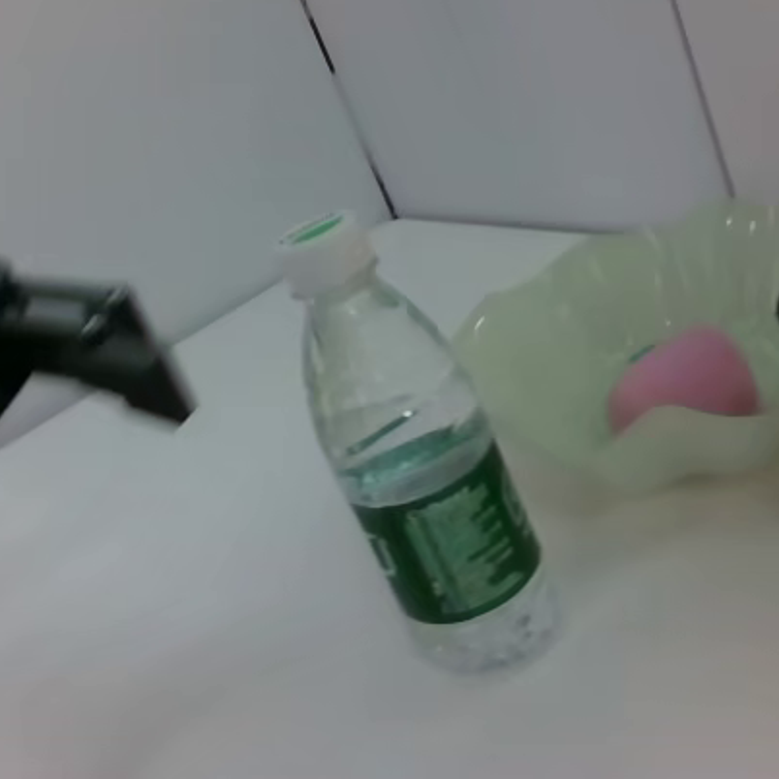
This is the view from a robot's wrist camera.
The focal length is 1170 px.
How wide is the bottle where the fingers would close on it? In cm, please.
~5.7 centimetres.
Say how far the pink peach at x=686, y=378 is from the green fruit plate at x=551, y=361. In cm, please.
~11.5 centimetres.
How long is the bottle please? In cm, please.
~17.8 centimetres.
